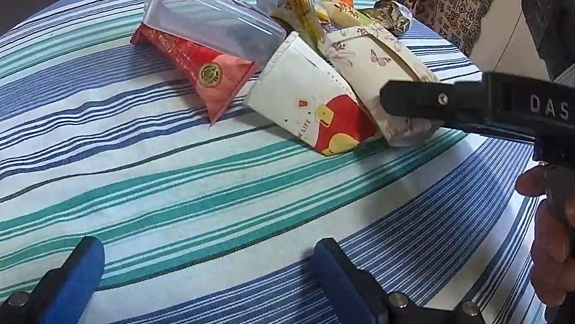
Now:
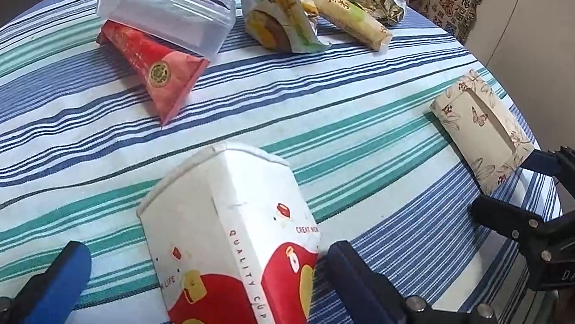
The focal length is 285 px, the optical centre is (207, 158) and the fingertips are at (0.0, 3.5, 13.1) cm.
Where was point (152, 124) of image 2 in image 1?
[175, 118]
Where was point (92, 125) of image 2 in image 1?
[116, 117]
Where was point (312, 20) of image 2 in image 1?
[325, 28]
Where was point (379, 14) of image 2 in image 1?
[386, 24]
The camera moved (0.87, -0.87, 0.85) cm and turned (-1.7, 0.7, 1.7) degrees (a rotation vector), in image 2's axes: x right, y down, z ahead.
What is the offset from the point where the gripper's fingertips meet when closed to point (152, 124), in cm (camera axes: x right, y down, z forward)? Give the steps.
Same point in image 1: (175, 118)
Lens distortion: small
Without the rotation = (175, 118) rotated by (1.7, -0.7, -1.7) degrees = (170, 110)
Shift in x = 170 - 152 = 18 px
Pixels from centre = 170 - 207 = -37 px
Depth = (focal length · move right - pixels from centre · move ahead) / shift = (285 · 0.87 - (-37) · 0.85) / 18 = (247.95 - (-31.45)) / 18 = 279.4 / 18 = 15.5 cm
Right of the camera = (x - centre x) · depth / focal length = (152 - 207) · 15.5 / 285 = -3.0 cm
Down from the camera = (y - centre y) · depth / focal length = (124 - 158) · 15.5 / 285 = -1.8 cm
Offset = (right, down, depth) - fingertips = (-3.0, -1.8, 15.5) - (0.0, 3.5, 13.1) = (-3.0, -5.3, 2.4) cm
Would the fingertips close on that exact spot? no
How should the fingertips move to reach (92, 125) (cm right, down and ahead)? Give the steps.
Same point in image 1: (116, 117)
Lens distortion: too large to triangulate
Depth ≈ 15.5 cm
Right of the camera ≈ -6.6 cm
Down from the camera ≈ -1.9 cm
Offset = (right, down, depth) - fingertips = (-6.6, -1.9, 15.5) - (0.0, 3.5, 13.1) = (-6.6, -5.4, 2.4) cm
Would the fingertips close on that exact spot? no
